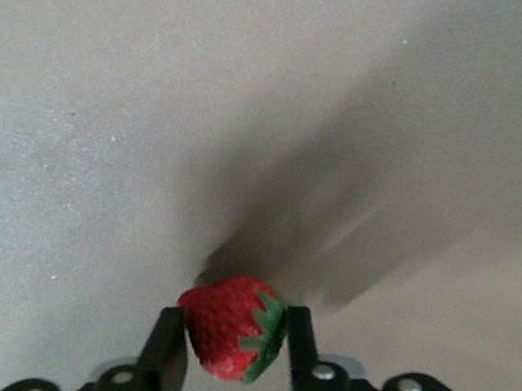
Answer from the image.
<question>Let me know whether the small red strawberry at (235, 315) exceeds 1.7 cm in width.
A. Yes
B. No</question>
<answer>A.</answer>
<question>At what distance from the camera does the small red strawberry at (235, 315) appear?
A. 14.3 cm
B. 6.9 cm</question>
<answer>A.</answer>
